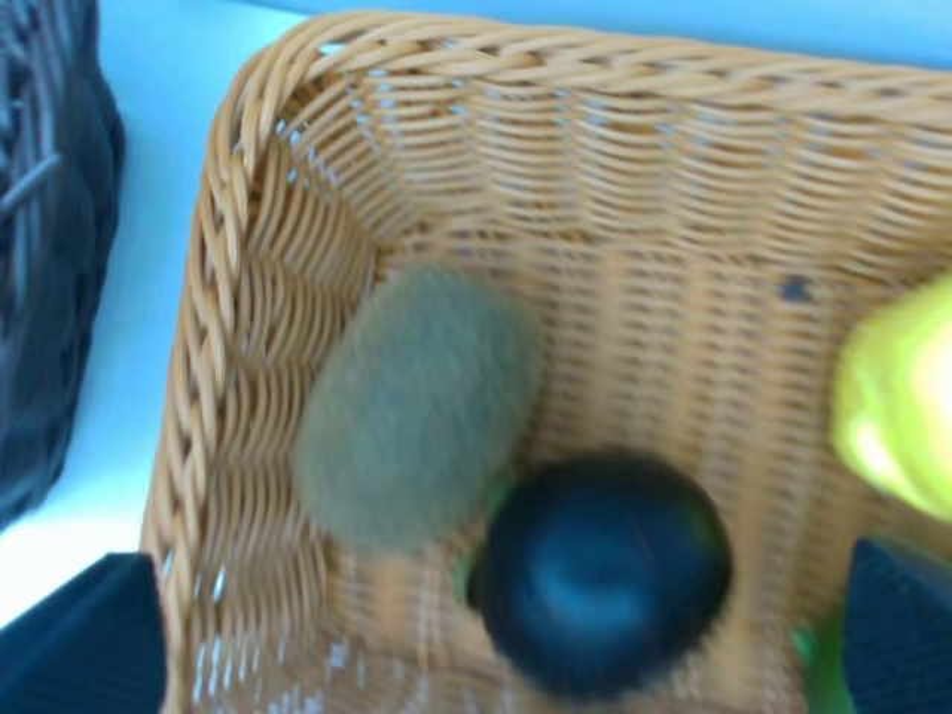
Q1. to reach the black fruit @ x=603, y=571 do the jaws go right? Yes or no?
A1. yes

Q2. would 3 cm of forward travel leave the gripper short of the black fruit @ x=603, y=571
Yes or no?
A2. yes

